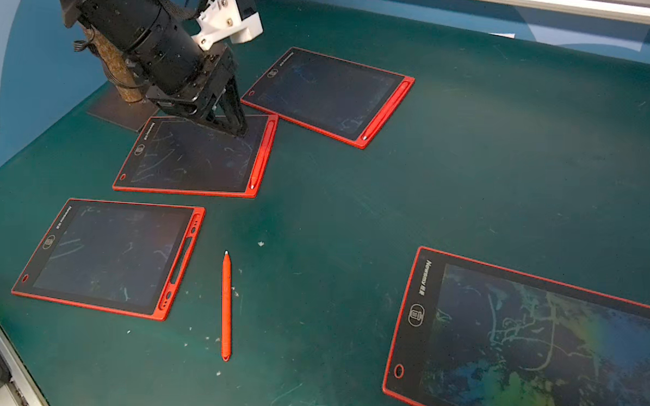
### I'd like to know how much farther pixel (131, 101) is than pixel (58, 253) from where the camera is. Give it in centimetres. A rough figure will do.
roughly 17 centimeters

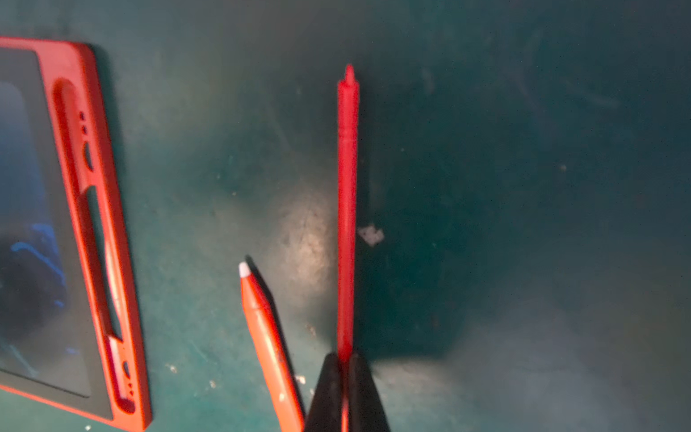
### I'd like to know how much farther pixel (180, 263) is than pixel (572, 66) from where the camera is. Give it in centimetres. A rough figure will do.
roughly 4 centimeters

